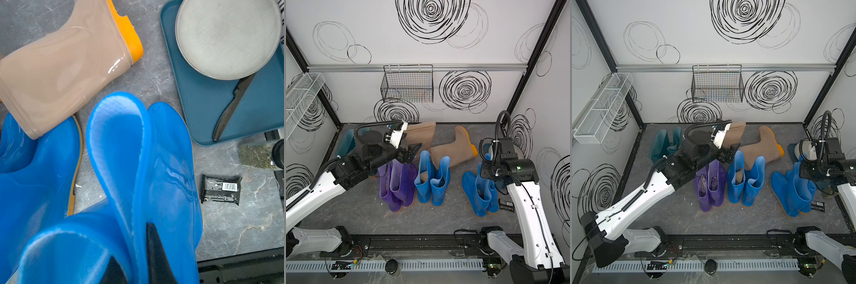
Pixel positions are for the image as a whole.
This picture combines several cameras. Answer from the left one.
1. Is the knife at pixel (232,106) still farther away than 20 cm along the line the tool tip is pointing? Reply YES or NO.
YES.
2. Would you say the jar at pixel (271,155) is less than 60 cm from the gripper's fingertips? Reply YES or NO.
YES.
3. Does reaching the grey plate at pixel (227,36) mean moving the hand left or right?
right
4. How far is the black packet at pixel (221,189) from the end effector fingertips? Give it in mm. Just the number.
281
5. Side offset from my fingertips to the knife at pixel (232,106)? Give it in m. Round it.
0.20 right
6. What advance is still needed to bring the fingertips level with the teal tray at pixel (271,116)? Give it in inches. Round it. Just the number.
10
